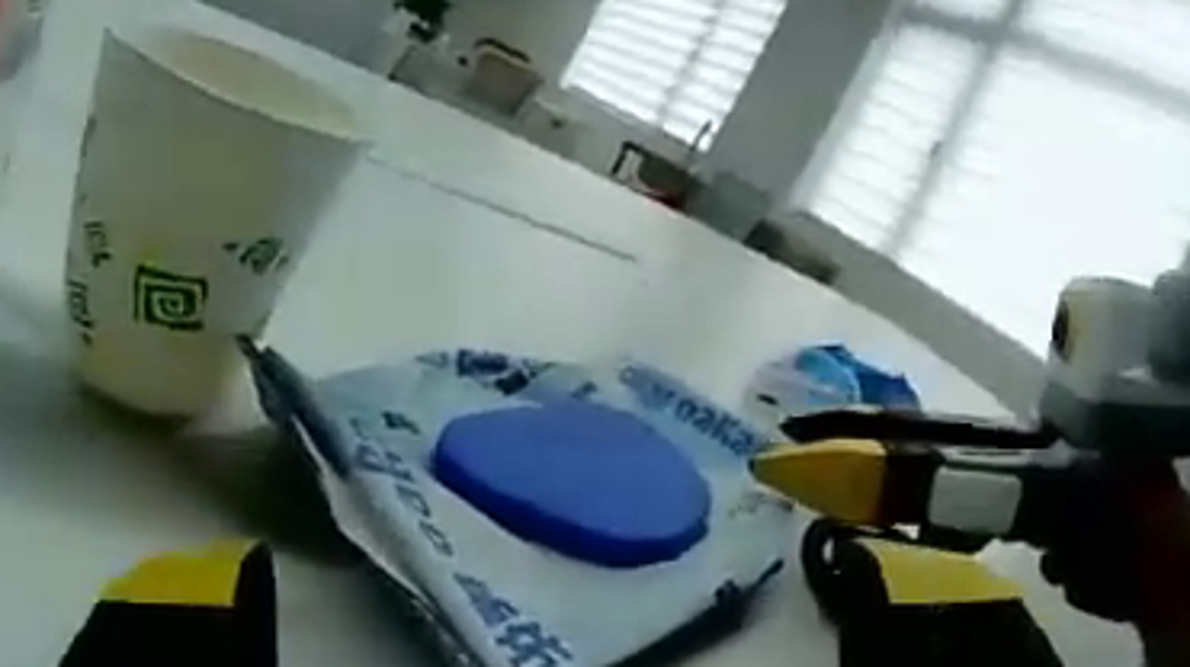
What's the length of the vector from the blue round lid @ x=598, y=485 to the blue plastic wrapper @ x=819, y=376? 23 centimetres
